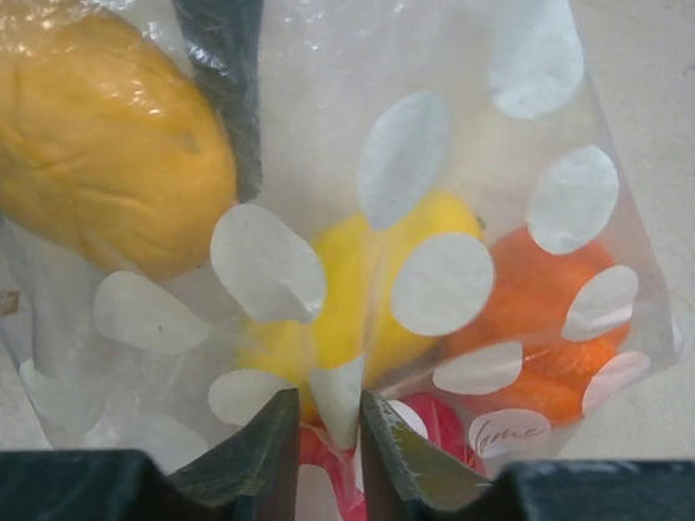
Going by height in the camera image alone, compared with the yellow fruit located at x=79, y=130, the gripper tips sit lower.
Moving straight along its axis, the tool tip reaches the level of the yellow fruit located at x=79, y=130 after 1.1 inches.
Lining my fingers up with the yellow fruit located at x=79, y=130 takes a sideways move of 2.2 inches left.
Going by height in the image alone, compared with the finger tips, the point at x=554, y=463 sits lower.
